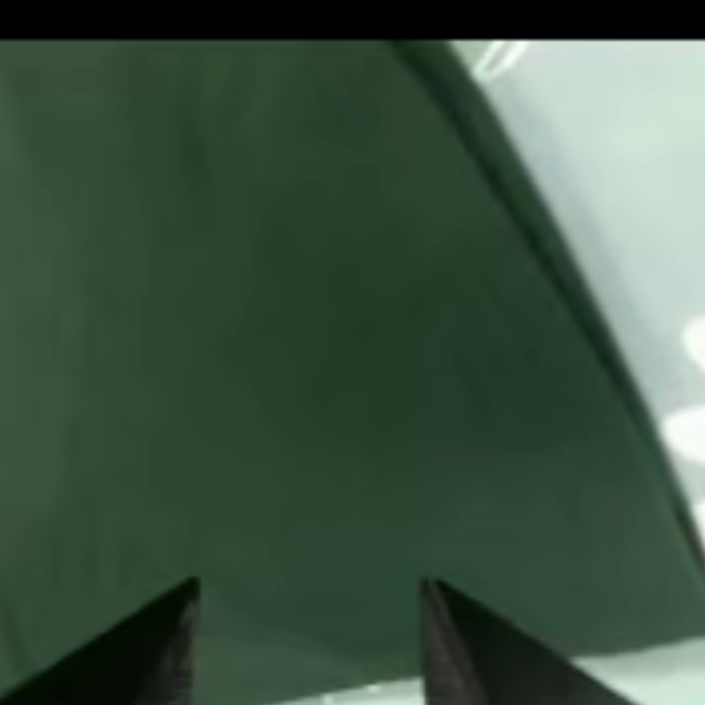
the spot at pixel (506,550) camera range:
8.9 inches
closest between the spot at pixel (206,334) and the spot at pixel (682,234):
The spot at pixel (682,234)
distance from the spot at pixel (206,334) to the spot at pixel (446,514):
3.0 inches
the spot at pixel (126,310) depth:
9.4 inches
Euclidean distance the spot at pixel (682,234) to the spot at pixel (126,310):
5.3 inches
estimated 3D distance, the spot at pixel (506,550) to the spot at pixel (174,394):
3.8 inches
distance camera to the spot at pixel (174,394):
9.6 inches
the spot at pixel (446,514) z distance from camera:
9.1 inches
